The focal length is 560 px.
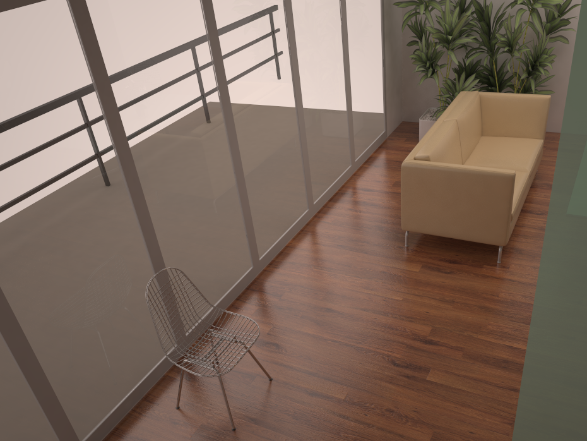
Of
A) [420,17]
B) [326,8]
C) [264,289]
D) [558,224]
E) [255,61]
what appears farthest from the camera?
[420,17]

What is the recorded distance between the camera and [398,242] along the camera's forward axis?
4.94 m

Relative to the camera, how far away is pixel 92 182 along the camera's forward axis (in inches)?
121

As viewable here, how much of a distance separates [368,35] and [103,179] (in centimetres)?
384

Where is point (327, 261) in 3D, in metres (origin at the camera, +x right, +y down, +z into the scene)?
(0.29, 0.36, 4.80)

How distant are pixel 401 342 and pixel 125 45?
2.55 meters

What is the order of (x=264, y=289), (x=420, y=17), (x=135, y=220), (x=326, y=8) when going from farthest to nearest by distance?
(x=420, y=17), (x=326, y=8), (x=264, y=289), (x=135, y=220)

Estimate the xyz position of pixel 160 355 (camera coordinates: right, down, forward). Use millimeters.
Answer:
(-909, 921, 3756)

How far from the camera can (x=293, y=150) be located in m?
4.97

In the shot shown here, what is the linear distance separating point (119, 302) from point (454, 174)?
103 inches

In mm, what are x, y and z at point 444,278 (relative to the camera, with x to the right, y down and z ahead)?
(1200, 460, 4406)

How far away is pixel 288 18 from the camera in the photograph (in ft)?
15.0

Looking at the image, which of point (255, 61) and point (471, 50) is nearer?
point (255, 61)

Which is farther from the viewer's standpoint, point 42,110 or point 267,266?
point 267,266

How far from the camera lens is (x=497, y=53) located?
6.04 meters

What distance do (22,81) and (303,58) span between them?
2715 millimetres

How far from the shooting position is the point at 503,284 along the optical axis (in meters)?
4.25

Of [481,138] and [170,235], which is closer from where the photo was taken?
[170,235]

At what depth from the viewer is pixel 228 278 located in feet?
14.3

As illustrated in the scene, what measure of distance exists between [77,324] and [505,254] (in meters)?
3.33

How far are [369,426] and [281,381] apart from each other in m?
0.69

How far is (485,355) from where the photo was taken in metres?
3.63

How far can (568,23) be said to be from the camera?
5612 mm
